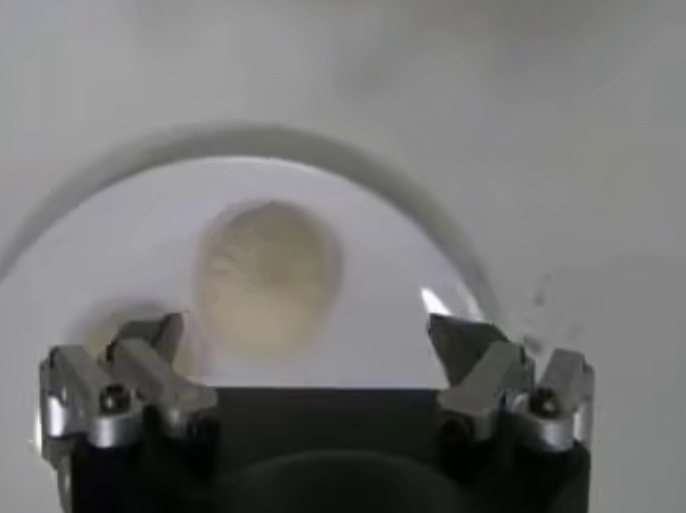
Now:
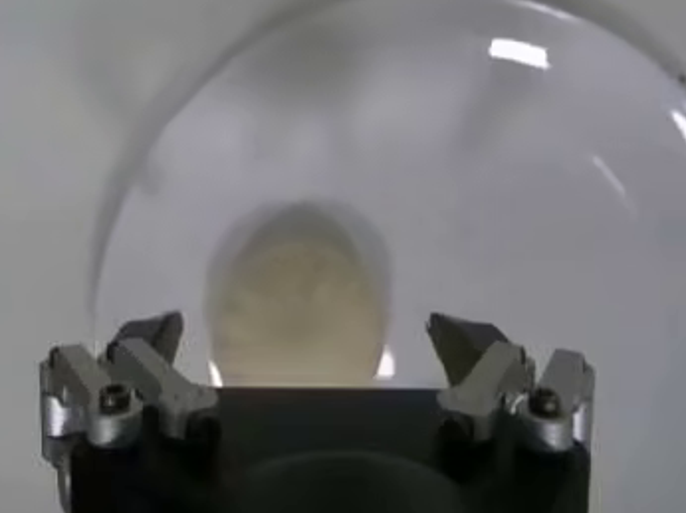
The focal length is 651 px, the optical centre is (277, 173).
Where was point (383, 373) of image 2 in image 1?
hidden
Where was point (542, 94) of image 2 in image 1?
[361, 255]
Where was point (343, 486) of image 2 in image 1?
on the gripper
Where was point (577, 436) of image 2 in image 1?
on the gripper
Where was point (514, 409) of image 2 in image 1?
on the gripper
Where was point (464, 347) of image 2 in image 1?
on the gripper
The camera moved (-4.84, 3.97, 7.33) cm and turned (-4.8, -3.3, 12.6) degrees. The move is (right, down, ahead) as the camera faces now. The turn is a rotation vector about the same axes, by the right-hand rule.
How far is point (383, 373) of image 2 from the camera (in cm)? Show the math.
In image 1: hidden, so can't triangulate
Estimated depth ≈ 30.8 cm
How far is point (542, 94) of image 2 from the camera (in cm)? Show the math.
In image 1: (361, 255)
Lens distortion: small
Corrected for the turn = (361, 255) rotated by (4.8, 3.3, -12.6) degrees = (409, 177)
Parallax in x = 409 − 542 = -133 px
Pixels from centre = 409 − 277 = 132 px
Depth = (focal length × move right − pixels from centre × move ahead) / parallax = (651 × (-4.84) − 132 × 7.33) / (-133) = (-3150.84 − 967.56) / (-133) = -4118.4 / (-133) = 31.0 cm
